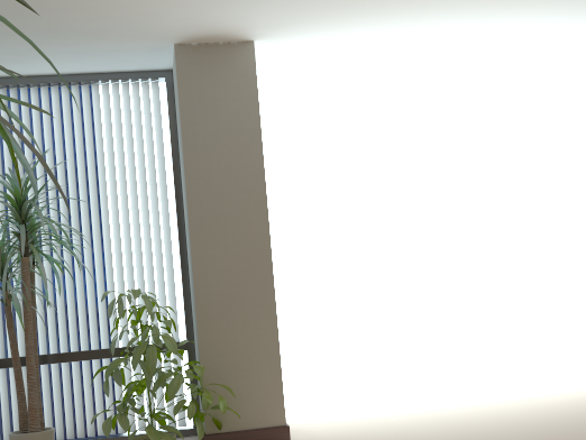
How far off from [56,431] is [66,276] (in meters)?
1.26

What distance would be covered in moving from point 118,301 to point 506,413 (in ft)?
10.3

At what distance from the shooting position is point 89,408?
816 cm

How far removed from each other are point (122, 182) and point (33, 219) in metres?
1.11

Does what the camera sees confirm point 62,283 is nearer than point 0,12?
No

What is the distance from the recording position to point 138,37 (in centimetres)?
728

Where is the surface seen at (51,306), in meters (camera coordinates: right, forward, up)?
(-1.97, 8.18, -0.71)

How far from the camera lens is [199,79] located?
753 cm

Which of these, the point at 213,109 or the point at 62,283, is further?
the point at 62,283

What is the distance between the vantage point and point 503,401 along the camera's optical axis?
334 inches

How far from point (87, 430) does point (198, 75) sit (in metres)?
3.05

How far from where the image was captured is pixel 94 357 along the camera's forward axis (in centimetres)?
811

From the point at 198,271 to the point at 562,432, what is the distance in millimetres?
2868

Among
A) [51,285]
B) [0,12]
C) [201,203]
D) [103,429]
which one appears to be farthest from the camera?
[51,285]

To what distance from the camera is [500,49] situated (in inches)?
336

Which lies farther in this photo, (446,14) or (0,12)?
(446,14)

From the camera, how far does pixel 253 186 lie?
7.52 meters

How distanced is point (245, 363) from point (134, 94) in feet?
8.35

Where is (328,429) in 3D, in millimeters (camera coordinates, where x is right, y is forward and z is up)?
(281, 7804, -1661)

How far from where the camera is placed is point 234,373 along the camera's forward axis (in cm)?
739

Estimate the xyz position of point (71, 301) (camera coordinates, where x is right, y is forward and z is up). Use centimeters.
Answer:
(-181, 821, -67)

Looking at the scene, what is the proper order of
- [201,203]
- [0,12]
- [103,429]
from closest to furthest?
1. [0,12]
2. [103,429]
3. [201,203]

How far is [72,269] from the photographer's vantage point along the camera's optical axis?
8.28m
